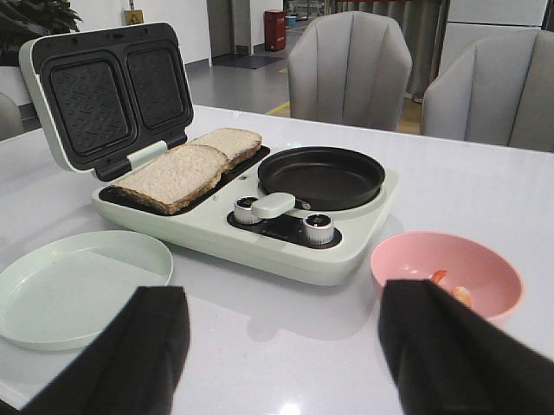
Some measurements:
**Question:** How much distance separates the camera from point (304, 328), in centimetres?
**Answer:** Roughly 41.6 centimetres from the viewpoint.

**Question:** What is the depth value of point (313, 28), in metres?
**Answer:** 1.746 metres, roughly.

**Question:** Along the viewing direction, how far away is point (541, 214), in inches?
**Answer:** I'd estimate 23.7 inches.

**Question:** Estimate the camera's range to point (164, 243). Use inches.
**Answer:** About 21.4 inches.

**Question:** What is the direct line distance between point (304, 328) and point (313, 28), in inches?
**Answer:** 61.6 inches or so.

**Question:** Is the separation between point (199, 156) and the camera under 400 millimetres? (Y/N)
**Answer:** N

